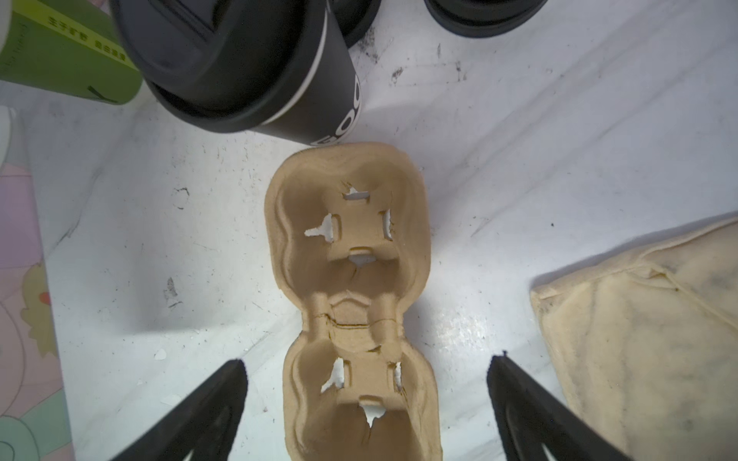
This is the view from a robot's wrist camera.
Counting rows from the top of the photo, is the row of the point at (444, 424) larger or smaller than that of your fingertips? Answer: Larger
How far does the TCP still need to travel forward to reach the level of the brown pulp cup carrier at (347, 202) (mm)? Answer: 129 mm
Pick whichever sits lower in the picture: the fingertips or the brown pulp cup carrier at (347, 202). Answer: The fingertips
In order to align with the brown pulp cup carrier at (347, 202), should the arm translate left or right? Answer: Left
